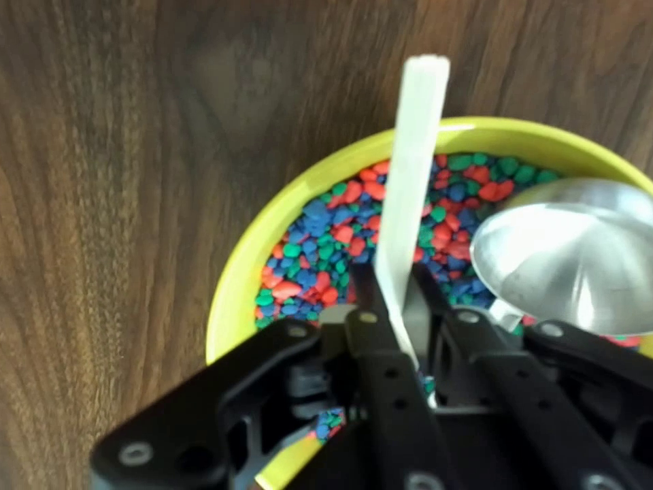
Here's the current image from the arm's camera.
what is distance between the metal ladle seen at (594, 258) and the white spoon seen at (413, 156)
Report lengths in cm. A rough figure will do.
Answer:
It's about 8 centimeters.
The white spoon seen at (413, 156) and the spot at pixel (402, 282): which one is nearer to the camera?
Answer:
The white spoon seen at (413, 156) is in front.
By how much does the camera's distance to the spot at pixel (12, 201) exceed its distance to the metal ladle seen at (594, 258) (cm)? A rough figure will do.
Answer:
By about 6 centimeters.
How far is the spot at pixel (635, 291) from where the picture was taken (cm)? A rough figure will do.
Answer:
The camera is 17 centimeters from the spot at pixel (635, 291).
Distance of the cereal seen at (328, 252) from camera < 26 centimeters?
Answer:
Yes.
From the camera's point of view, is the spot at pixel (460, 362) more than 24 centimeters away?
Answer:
No.
